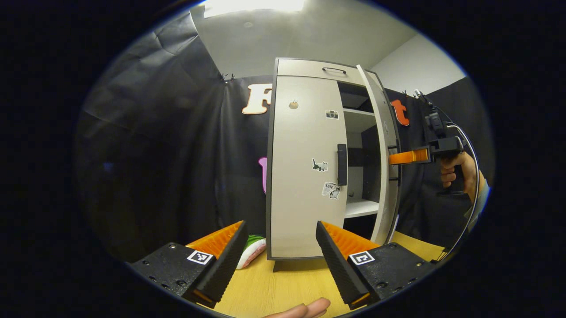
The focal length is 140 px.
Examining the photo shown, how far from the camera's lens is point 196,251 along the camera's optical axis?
0.064m

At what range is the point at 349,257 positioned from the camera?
0.066 metres

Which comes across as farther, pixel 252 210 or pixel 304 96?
pixel 252 210

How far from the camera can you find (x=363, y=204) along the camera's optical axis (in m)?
0.571

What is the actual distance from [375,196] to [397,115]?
81.5cm

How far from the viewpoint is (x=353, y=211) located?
47.0 cm

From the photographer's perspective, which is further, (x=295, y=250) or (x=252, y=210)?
(x=252, y=210)

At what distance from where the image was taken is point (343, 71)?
0.480 meters

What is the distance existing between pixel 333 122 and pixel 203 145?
2.341 ft

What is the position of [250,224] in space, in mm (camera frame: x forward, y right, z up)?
(853, -224, -483)

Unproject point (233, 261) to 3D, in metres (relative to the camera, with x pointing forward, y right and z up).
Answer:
(0.084, -0.041, -0.094)

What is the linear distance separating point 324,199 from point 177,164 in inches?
24.36

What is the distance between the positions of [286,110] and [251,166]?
534 millimetres

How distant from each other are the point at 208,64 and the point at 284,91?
0.619 meters

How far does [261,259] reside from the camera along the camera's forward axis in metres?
0.508

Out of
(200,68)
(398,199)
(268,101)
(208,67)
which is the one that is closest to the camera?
(398,199)

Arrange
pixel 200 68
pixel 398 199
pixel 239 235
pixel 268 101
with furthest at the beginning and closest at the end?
pixel 268 101, pixel 200 68, pixel 398 199, pixel 239 235

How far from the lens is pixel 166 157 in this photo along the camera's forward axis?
425 millimetres

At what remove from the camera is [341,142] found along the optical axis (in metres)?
0.445

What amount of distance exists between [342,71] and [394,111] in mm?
720

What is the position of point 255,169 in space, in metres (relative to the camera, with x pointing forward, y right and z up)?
(0.887, -0.175, -0.059)

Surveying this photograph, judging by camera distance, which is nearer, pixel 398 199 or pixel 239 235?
pixel 239 235

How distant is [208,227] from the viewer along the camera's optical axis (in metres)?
0.735
